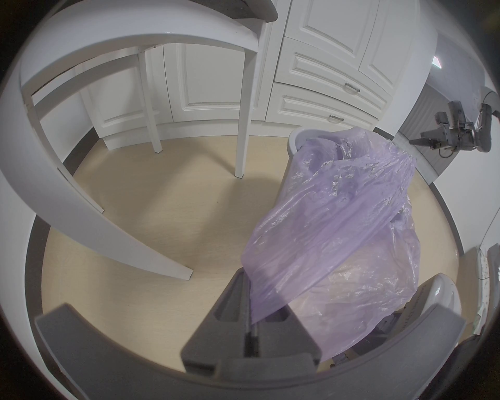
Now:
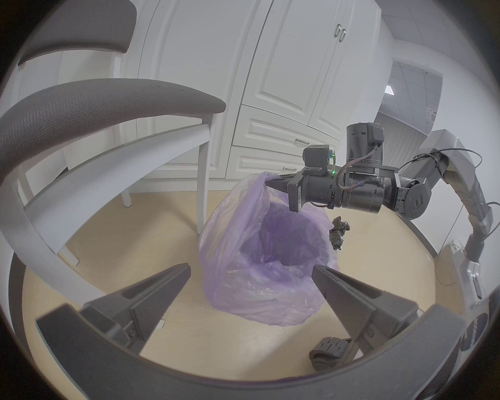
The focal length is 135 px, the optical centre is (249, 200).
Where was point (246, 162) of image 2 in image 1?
[289, 103]
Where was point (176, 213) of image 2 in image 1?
[211, 156]
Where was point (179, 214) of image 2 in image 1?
[215, 157]
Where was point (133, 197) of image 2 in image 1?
[165, 142]
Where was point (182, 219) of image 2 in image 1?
[218, 162]
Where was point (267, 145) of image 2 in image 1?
[313, 85]
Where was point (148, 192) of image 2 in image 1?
[180, 138]
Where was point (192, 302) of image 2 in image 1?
[227, 250]
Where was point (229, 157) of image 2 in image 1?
[271, 96]
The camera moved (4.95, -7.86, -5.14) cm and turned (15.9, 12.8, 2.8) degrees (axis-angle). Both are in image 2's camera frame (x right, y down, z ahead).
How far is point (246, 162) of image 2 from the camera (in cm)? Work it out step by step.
In image 1: (289, 103)
Lens distortion: too large to triangulate
Depth by eye: about 67.4 cm
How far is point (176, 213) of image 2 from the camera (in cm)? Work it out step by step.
In image 1: (211, 156)
Lens distortion: too large to triangulate
Depth by eye: about 52.9 cm
